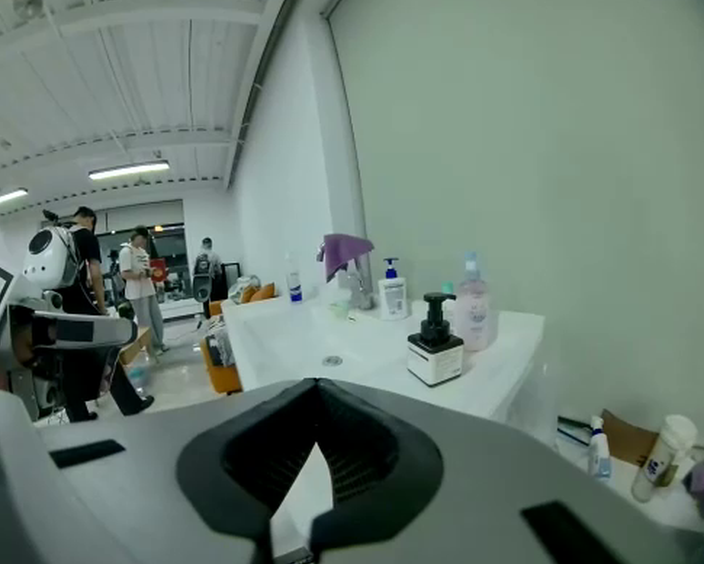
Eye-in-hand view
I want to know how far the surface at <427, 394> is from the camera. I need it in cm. approximately 30.5 cm
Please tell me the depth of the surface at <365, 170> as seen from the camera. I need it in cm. approximately 97.8 cm
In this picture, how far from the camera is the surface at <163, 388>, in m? approximately 1.405 m
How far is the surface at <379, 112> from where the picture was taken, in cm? approximately 81.9 cm
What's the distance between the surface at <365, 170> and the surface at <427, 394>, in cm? approximately 96.7 cm
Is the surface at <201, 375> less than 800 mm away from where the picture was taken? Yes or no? no
